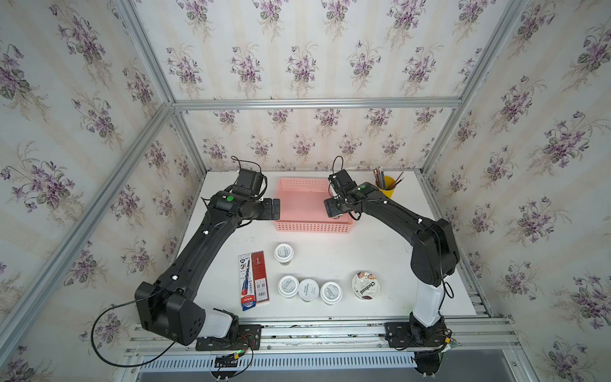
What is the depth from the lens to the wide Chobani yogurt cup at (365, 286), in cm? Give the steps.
Actual size ≈ 9.6 cm
Opposite edges: (365, 271), (365, 300)
Size in pixels = 300 - 271 = 29 px
Focal length ≈ 230 px
Depth = focal length · actual size / size in pixels = 230 · 9.6 / 29 = 76.1 cm
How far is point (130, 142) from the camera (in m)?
0.760
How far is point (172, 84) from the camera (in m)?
0.907
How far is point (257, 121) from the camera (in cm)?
104.8
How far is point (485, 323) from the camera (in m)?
0.794
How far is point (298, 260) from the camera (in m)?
0.925
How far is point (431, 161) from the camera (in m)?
1.212
